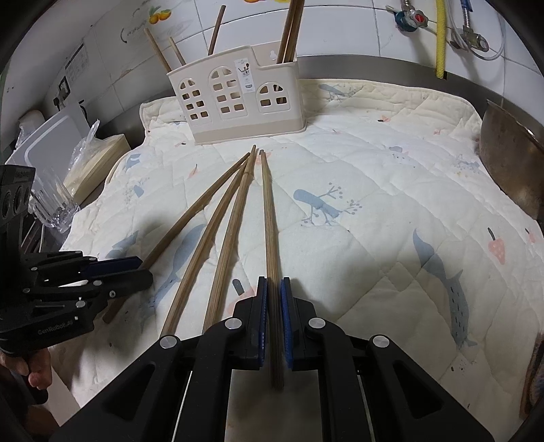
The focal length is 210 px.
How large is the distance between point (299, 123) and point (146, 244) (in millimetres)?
253

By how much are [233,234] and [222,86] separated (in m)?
0.22

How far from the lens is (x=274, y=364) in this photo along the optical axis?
9.5 cm

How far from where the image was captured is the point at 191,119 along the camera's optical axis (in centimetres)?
29.0

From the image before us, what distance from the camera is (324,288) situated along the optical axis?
12.1 cm

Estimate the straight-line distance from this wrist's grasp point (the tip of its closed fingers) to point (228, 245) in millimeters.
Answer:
49

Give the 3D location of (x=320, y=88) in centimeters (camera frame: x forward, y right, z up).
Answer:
(29.6, 8.5, 24.9)

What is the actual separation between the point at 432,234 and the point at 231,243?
6.18 inches

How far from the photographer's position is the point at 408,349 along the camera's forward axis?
83 millimetres

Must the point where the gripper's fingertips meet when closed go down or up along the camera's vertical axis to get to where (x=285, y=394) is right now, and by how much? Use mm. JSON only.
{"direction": "down", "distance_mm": 46}

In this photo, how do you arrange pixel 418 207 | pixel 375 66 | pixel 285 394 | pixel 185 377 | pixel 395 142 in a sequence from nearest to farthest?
pixel 185 377 → pixel 285 394 → pixel 418 207 → pixel 395 142 → pixel 375 66

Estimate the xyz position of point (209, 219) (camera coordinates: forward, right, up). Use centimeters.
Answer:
(18.4, -5.6, 1.0)

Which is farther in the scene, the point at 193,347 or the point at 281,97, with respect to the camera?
the point at 281,97

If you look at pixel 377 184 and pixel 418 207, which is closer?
pixel 418 207

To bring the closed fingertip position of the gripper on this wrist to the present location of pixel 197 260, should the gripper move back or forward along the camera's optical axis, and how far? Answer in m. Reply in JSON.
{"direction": "forward", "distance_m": 0.020}

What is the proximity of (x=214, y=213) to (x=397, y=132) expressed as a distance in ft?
0.92

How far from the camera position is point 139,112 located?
376 mm

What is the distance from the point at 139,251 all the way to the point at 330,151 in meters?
0.24

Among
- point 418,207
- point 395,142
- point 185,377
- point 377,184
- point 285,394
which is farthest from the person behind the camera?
point 395,142

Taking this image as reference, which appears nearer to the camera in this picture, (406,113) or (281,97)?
(281,97)

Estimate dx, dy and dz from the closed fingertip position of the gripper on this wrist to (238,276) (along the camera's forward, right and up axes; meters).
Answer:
(0.009, -0.024, 0.006)

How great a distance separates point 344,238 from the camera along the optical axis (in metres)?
0.14

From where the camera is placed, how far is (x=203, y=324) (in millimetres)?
116

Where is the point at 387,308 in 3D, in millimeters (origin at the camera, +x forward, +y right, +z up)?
(103, 67, -45)

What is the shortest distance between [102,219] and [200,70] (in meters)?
0.26

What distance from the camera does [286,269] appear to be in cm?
13.6

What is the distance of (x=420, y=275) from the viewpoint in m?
0.11
